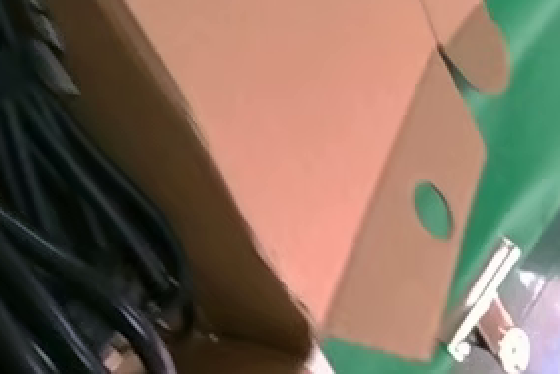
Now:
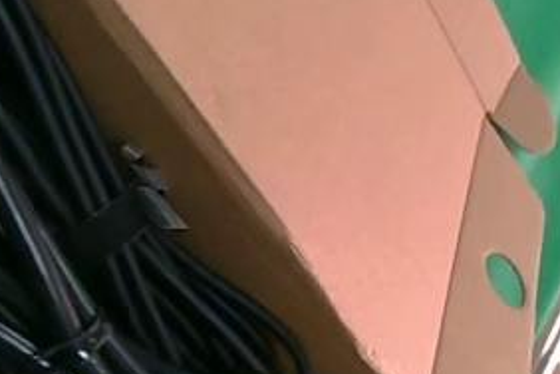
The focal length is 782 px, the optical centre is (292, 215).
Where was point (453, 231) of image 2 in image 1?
[382, 150]
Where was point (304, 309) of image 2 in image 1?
[202, 194]
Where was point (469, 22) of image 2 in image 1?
out of view
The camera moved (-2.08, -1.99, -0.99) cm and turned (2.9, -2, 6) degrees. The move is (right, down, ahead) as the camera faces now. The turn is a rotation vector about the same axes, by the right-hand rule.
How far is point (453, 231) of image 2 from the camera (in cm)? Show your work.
In image 1: (382, 150)
Lens distortion: small
With the camera's turn undone = (382, 150) rotated by (-2.9, 2, -6) degrees = (404, 179)
Shift in y = 179 - 231 = -52 px
Pixels from centre = 179 - 215 = -36 px
Depth = (focal length * move down - pixels from centre * move ahead) / shift = (782 * (-1.99) - (-36) * (-0.99)) / (-52) = (-1556.18 - 35.64) / (-52) = -1591.82 / (-52) = 30.6 cm
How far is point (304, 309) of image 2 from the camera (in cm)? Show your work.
In image 1: (202, 194)
Lens distortion: small
With the camera's turn undone = (202, 194) rotated by (-2.9, 2, -6) degrees = (230, 242)
Shift in x = 230 - 304 = -74 px
Pixels from centre = 230 - 292 = -62 px
Depth = (focal length * move right - pixels from centre * move ahead) / shift = (782 * (-2.08) - (-62) * (-0.99)) / (-74) = (-1626.56 - 61.38) / (-74) = -1687.94 / (-74) = 22.8 cm
